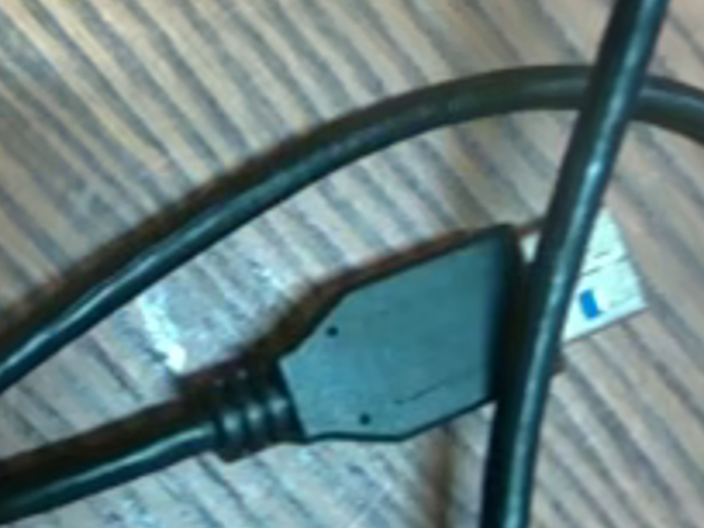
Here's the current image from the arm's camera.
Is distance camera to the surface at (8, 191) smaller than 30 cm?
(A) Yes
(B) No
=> (A) Yes
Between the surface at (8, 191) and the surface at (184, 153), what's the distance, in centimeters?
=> 1.8 cm
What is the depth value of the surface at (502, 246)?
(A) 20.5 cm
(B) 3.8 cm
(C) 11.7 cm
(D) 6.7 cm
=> (C) 11.7 cm
